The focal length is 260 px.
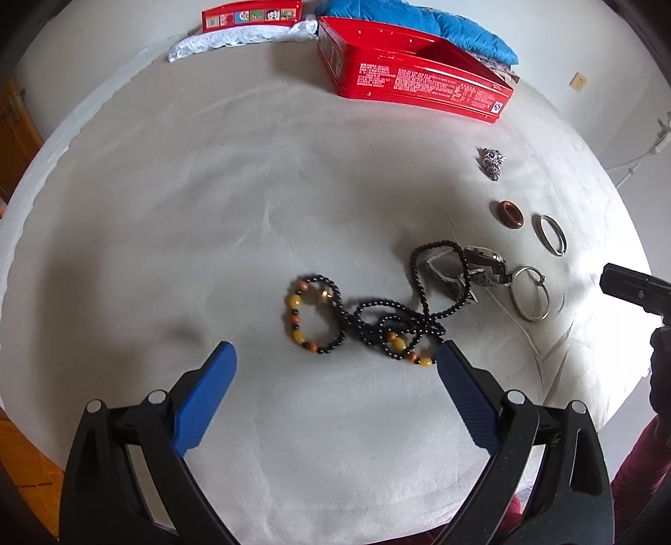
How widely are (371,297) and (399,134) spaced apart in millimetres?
171

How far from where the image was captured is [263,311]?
5.48 inches

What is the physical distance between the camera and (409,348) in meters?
0.14

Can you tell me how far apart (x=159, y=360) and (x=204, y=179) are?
0.13m

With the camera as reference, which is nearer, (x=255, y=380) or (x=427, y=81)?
(x=255, y=380)

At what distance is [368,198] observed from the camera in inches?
7.08

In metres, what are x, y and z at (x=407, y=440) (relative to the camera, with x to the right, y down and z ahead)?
(0.039, 0.092, 0.119)

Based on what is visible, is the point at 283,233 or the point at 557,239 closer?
the point at 283,233

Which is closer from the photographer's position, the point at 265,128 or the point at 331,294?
the point at 331,294

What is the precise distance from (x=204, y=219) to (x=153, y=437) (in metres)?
0.14

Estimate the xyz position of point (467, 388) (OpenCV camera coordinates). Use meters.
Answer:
(0.049, 0.042, 0.081)

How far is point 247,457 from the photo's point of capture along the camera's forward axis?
0.11 metres

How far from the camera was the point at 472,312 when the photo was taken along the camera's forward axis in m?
0.15

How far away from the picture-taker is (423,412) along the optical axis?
0.416 ft

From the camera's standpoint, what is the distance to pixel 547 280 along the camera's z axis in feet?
0.58

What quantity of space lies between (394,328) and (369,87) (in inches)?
10.06

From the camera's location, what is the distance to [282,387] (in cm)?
12.5

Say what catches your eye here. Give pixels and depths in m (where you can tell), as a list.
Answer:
- metal watch [469, 261]: 0.148 m
- thin silver hoop [530, 293]
- red lid [251, 15]
- white lace cloth [238, 40]
